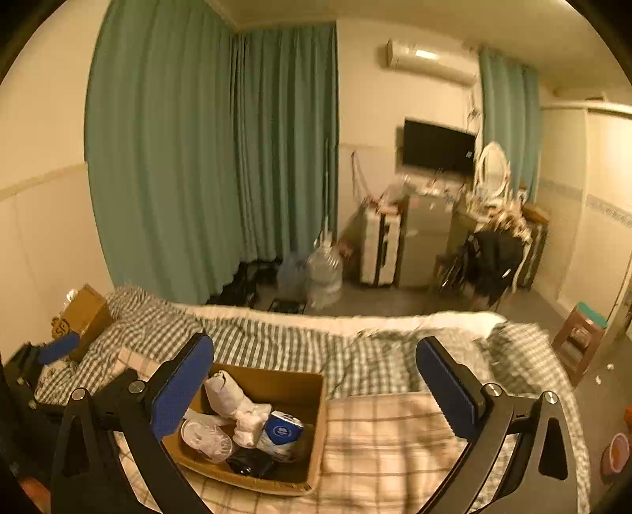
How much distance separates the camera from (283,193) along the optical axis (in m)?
2.17

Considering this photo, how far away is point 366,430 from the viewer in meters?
0.33

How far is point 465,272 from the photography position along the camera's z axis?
118.3 cm

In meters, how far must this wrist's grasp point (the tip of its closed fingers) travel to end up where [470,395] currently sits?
0.09

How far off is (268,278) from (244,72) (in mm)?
1977

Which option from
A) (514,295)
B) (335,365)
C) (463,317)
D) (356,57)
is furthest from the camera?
(514,295)

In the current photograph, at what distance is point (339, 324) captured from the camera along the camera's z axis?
0.70 m

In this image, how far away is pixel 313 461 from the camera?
0.741 ft

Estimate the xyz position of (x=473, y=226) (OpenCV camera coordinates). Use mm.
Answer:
(1311, -322, 1699)

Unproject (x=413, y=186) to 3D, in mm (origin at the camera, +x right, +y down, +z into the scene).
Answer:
(814, -653, 1836)

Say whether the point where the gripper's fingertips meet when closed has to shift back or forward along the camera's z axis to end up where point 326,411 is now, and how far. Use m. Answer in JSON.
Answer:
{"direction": "forward", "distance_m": 0.220}

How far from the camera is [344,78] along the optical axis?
1.69 metres

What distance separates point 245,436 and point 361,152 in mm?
2134

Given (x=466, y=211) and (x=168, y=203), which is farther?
(x=466, y=211)

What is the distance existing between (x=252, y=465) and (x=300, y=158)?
2.18 meters

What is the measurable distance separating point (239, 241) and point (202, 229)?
706 mm

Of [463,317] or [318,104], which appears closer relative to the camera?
[463,317]

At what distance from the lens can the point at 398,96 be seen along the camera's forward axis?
66.49 inches

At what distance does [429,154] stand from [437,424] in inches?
83.78

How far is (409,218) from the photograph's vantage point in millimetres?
1758

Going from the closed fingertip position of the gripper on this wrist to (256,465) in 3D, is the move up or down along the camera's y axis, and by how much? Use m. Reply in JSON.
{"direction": "down", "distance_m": 0.259}

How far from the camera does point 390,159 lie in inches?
76.22

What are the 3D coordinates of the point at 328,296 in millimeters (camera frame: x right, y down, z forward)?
(91, 231, 1780)

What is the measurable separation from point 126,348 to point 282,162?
1.98 metres

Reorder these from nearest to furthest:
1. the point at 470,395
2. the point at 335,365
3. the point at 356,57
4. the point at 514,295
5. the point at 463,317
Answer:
the point at 470,395
the point at 335,365
the point at 463,317
the point at 356,57
the point at 514,295

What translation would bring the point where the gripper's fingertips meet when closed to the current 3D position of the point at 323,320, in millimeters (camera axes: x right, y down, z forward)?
(22, 128, 585)

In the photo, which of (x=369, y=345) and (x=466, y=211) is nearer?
(x=369, y=345)
